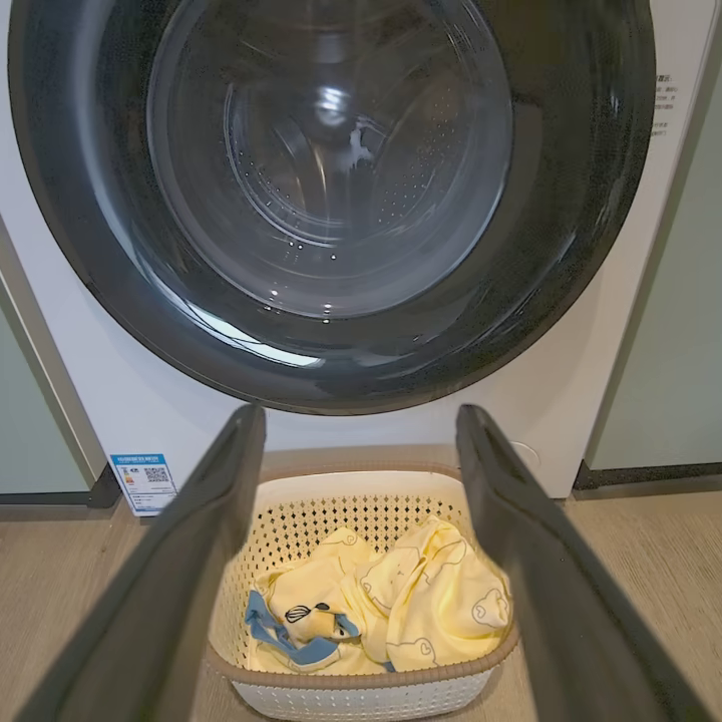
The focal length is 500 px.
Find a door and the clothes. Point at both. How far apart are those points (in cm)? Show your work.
Door: at (75, 220), depth ~ 39.7 cm
Clothes: at (424, 601), depth ~ 43.6 cm
Difference across the image ~ 43.7 cm
Depth difference = 43.6 - 39.7 = 3.9 cm
Total distance = sqrt(difference across the image**2 + depth difference**2) = sqrt(43.7**2 + 3.9**2) = 43.9 cm
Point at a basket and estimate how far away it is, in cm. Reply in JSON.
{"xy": [324, 501], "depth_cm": 59.1}
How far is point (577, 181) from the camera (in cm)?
38.7
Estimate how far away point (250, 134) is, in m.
0.42
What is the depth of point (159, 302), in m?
0.45
